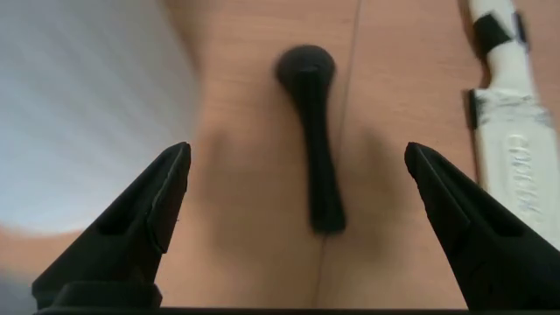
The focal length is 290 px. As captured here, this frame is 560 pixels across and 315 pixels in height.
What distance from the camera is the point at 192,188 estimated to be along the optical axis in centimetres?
20.6

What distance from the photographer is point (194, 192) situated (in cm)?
20.5

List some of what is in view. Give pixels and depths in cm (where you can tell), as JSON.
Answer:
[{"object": "black spoon", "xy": [316, 149], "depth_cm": 17.9}, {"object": "holder", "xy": [79, 105]}, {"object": "white knife", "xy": [507, 114]}]

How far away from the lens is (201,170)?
21.0 cm
